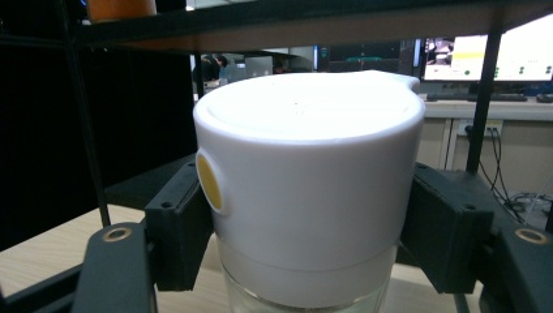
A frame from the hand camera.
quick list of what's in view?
gripper, lidded jar, shelf, monitors, cables
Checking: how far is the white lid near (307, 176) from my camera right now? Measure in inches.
2.2
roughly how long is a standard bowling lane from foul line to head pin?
It's about 18.3 metres, or 60 feet.
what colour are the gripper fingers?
Black or dark grey
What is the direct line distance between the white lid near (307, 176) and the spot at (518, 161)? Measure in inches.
57.4
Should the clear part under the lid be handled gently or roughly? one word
Gently
